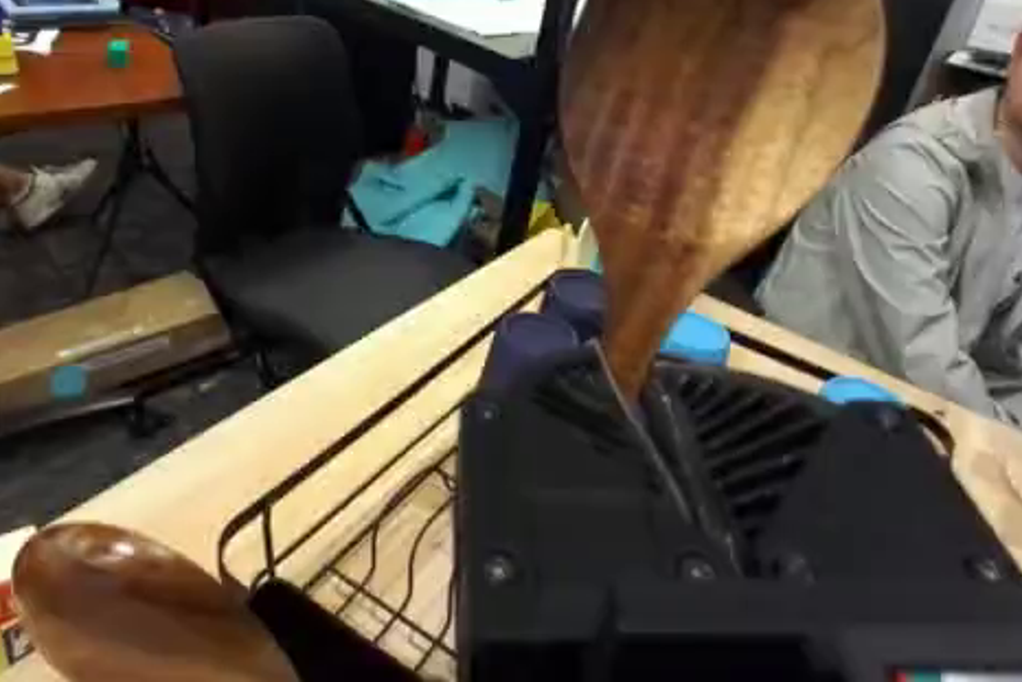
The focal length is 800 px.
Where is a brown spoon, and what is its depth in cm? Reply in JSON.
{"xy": [724, 58], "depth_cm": 16.0}
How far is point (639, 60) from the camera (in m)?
0.163
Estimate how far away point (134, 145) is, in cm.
210.8
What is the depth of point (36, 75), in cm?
139.8
